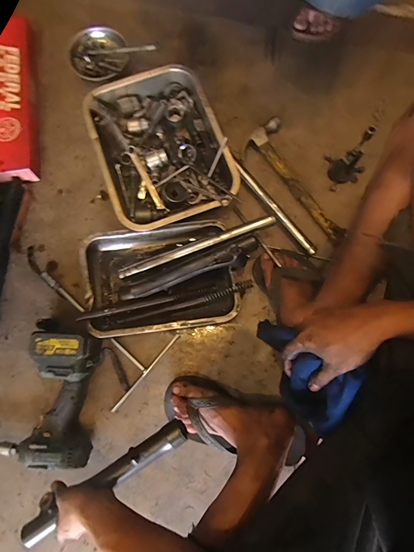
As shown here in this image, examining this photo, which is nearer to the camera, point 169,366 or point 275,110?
point 169,366

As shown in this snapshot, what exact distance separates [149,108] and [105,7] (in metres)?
0.42

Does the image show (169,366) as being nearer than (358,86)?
Yes

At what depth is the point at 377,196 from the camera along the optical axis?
0.45 m

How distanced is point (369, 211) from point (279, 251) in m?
0.25

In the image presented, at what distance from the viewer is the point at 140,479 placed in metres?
0.64

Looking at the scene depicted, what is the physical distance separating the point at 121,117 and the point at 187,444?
2.444 ft

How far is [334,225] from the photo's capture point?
70.4 centimetres

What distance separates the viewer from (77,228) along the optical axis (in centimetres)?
74.2

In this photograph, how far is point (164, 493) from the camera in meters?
0.63

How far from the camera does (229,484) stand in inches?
19.14

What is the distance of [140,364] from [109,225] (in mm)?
328

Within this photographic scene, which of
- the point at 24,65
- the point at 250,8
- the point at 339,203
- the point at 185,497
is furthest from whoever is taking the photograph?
the point at 250,8

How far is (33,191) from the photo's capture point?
2.489 feet

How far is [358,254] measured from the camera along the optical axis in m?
0.49

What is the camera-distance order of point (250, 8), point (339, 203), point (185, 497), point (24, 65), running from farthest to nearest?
point (250, 8), point (24, 65), point (339, 203), point (185, 497)

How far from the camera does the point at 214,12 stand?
90.5cm

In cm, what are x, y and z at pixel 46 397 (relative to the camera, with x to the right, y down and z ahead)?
(-33.2, 25.1, 66.6)

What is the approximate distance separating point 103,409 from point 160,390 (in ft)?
0.40

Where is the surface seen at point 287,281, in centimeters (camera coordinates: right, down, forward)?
(16.0, 1.1, 64.2)

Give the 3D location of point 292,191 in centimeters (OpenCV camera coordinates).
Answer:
(19.5, -19.3, 73.5)

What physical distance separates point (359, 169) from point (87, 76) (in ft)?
2.32

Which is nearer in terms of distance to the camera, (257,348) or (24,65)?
(257,348)
